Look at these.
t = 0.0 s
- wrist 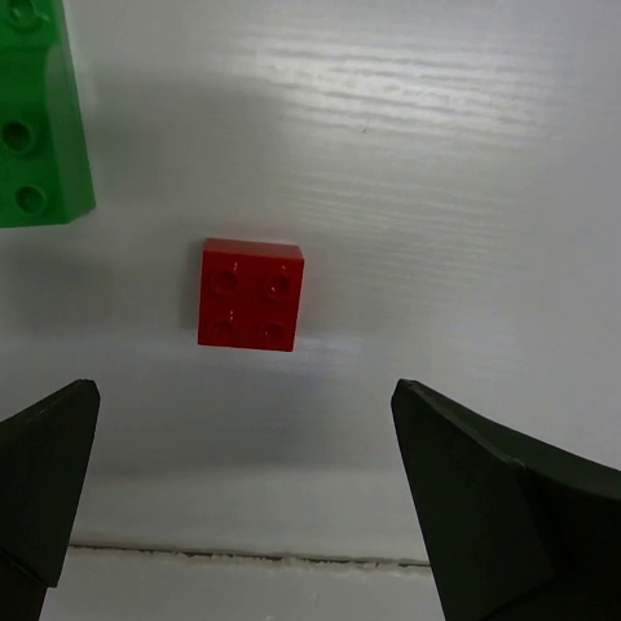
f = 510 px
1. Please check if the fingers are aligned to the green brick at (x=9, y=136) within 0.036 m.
Nope
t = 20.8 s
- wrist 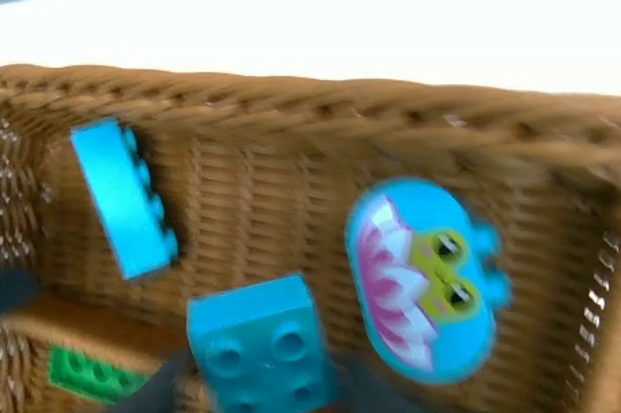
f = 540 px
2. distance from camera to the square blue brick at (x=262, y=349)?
Roughly 0.142 m.
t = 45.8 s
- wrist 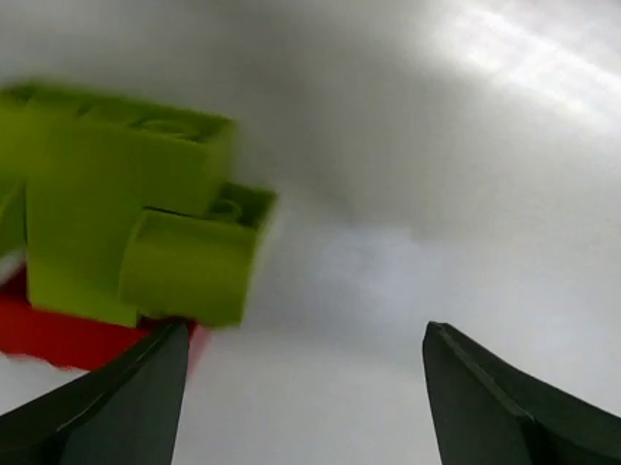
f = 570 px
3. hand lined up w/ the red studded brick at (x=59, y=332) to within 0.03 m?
Nope
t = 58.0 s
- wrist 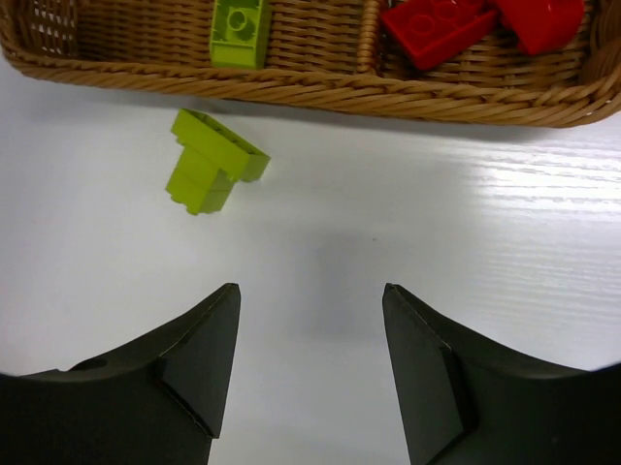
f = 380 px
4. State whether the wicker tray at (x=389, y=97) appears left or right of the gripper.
The wicker tray at (x=389, y=97)? right.
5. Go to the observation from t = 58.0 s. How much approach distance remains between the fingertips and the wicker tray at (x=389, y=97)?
0.091 m more.
